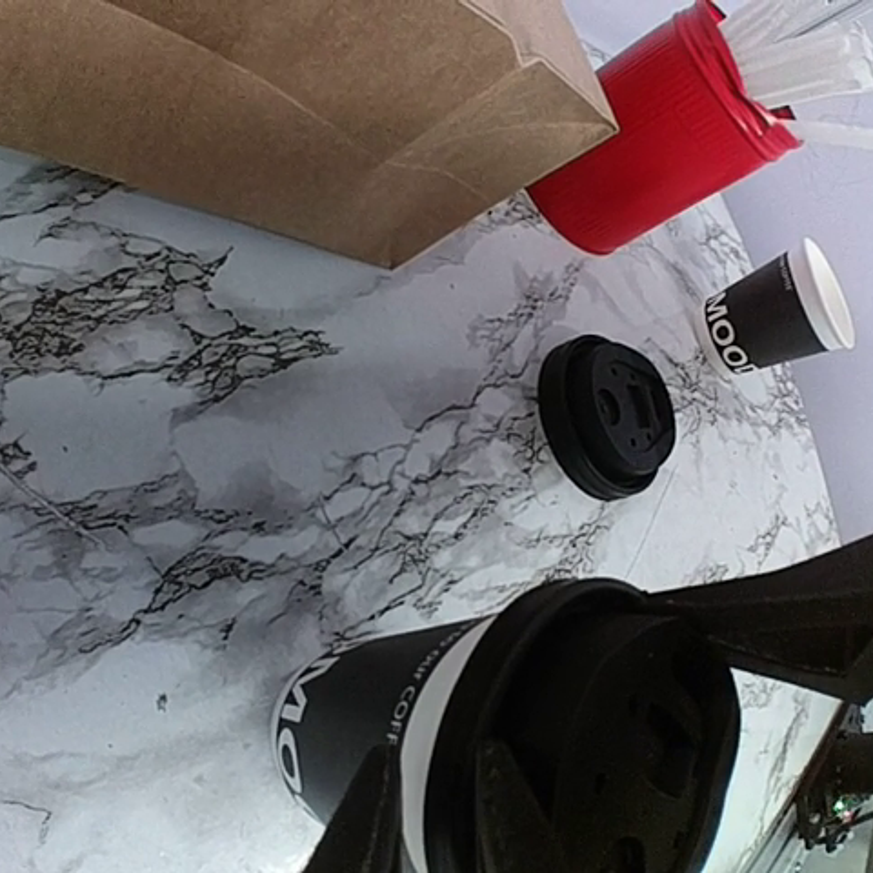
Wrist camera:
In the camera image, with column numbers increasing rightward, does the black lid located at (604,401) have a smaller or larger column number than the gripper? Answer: larger
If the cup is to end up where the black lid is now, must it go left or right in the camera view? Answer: left
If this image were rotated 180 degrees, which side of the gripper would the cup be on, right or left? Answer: left
